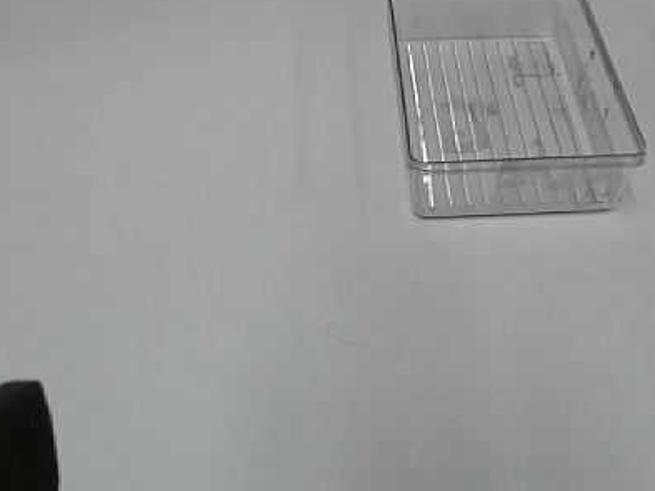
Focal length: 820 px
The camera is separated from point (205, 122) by 21.1 inches.
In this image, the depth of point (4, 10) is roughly 24.4 inches.
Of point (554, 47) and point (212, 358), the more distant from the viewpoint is point (554, 47).
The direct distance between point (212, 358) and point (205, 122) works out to 7.1 inches.
